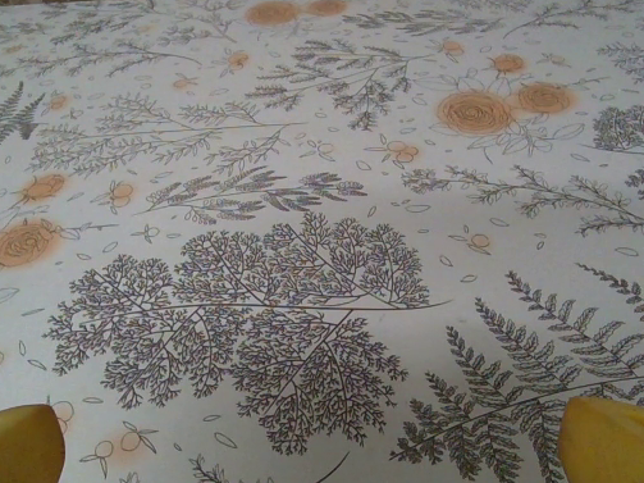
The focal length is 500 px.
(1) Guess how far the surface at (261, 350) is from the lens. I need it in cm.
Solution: I'd say 19.0 centimetres.
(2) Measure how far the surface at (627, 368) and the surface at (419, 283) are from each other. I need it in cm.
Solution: Around 7.8 centimetres, point to point.
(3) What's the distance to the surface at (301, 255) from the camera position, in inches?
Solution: Somewhere near 8.6 inches.
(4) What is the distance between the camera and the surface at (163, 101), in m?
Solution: About 0.303 metres.
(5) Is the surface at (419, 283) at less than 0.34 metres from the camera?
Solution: Yes
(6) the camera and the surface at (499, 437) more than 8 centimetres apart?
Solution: Yes
